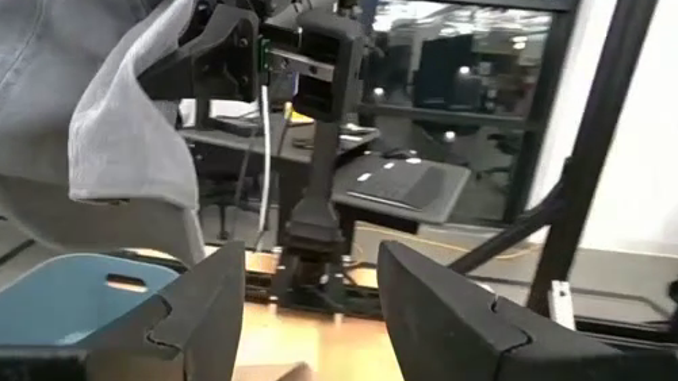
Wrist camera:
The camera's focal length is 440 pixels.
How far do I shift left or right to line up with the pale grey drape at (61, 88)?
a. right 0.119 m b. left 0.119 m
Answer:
b
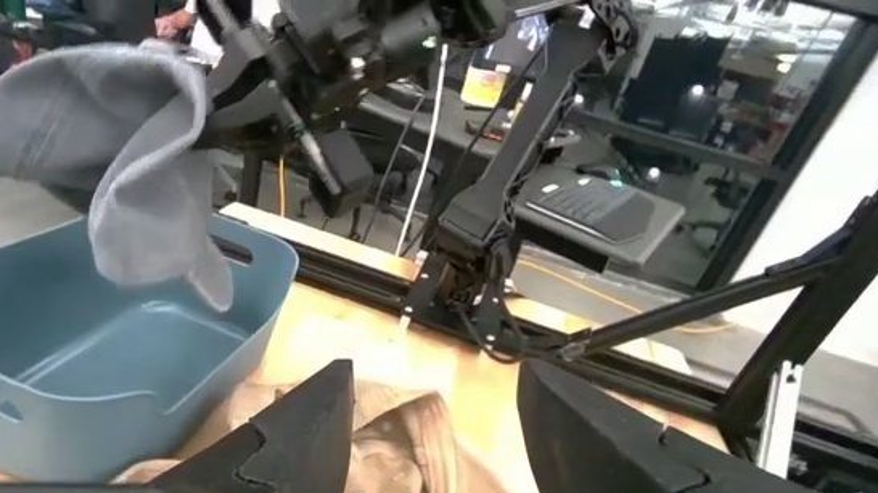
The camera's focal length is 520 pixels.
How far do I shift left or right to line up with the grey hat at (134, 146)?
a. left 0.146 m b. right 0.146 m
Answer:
a
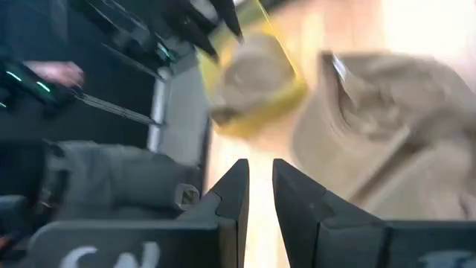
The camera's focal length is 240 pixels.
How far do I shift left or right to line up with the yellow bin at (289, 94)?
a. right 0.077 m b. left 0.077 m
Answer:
a
